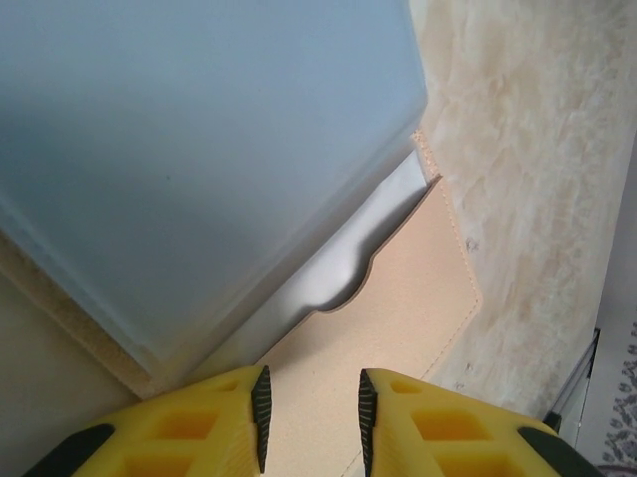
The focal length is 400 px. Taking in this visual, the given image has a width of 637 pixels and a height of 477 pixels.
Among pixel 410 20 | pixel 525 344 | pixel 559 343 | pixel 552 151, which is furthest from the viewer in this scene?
pixel 559 343

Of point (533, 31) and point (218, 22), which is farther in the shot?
point (533, 31)

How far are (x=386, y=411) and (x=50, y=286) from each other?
0.194ft

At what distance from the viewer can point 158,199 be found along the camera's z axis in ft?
0.23

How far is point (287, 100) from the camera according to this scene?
87 mm

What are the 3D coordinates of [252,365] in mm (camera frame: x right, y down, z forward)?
(-16, 31, 95)

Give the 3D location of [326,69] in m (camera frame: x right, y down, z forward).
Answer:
(0.002, -0.040, 0.094)

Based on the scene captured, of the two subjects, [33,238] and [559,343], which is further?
[559,343]

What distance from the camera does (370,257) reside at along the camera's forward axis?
122 millimetres

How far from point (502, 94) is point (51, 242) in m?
0.18

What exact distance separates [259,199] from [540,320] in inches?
11.54

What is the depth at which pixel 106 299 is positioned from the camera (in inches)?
2.63

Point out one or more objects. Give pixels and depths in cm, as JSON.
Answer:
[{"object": "card holder", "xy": [398, 319], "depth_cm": 13.3}]

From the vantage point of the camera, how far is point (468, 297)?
0.579 feet

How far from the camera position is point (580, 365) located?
0.50 metres

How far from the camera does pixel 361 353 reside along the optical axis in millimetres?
120

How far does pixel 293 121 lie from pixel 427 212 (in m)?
0.07

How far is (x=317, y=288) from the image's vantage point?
0.349 feet
